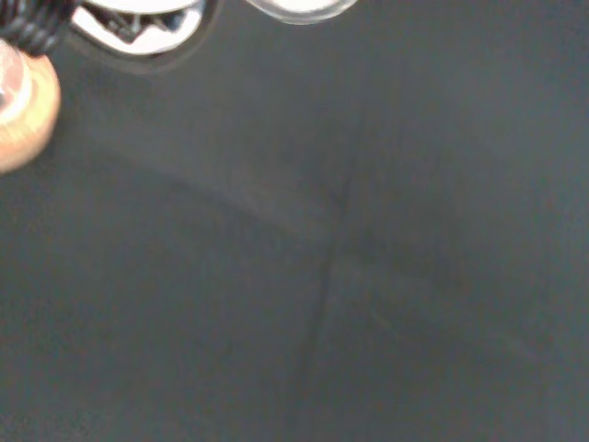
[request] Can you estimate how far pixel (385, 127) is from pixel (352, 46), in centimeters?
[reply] approximately 7.1 centimeters
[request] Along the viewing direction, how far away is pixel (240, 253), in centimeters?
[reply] approximately 36.0 centimeters
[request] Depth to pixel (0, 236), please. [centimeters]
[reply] approximately 29.6 centimeters
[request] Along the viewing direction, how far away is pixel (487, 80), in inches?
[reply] approximately 20.6 inches
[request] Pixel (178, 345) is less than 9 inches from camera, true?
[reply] no
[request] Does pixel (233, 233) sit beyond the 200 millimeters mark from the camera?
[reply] yes
